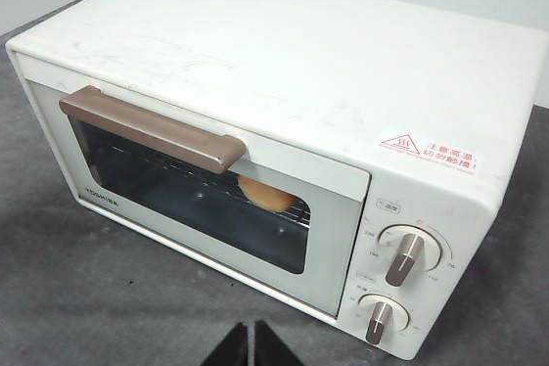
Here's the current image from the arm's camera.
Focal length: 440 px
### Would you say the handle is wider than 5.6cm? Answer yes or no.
No

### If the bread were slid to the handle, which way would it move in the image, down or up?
Up

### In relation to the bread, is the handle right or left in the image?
Left

